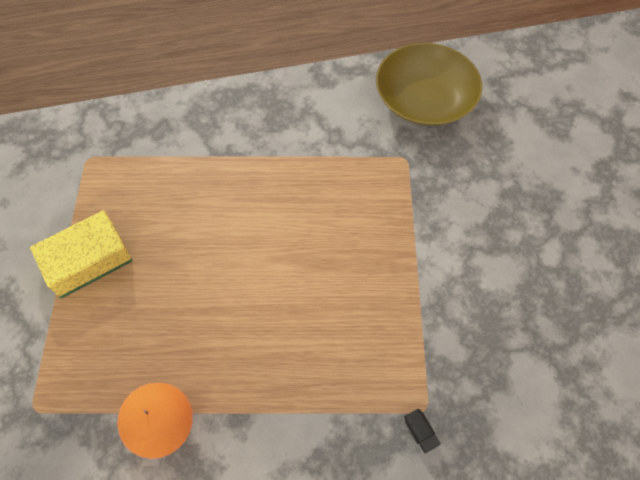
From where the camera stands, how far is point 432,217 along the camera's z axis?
759mm

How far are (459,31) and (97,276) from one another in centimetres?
162.9

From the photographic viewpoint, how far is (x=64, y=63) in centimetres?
190.5

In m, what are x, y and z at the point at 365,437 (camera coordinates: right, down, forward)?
(0.048, 0.209, 0.635)

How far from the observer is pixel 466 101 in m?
0.826

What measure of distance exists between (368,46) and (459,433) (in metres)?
1.549

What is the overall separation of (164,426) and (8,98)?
1618 mm

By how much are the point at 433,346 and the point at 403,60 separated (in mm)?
416

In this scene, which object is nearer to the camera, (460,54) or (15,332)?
(15,332)

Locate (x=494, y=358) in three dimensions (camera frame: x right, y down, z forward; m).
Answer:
(0.197, 0.133, 0.675)

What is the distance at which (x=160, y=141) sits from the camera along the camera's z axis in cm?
81.3

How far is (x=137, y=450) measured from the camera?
1.906 ft

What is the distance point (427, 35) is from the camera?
1.966m

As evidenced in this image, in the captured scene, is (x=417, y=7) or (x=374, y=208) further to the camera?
(x=417, y=7)

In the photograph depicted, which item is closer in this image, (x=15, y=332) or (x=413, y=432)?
(x=413, y=432)

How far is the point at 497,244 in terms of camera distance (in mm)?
742

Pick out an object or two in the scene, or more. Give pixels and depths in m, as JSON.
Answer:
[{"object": "sponge", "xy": [80, 254], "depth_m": 0.690}, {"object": "plug", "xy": [421, 430], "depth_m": 0.621}]

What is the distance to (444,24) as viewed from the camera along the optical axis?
1.989 meters
